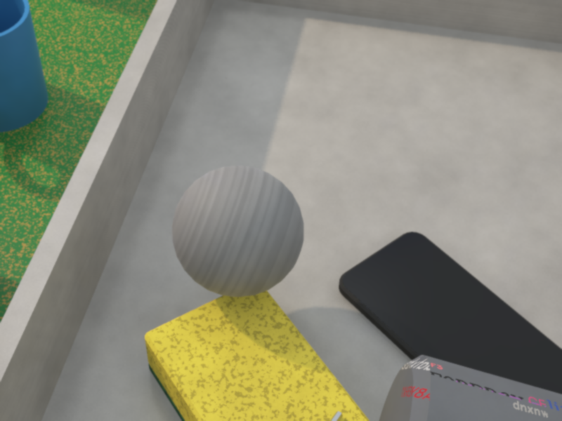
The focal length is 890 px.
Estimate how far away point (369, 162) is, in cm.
62.8
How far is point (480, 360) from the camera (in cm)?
50.9
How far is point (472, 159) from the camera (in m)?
0.633
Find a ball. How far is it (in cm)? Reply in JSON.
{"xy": [237, 231], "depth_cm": 45.4}
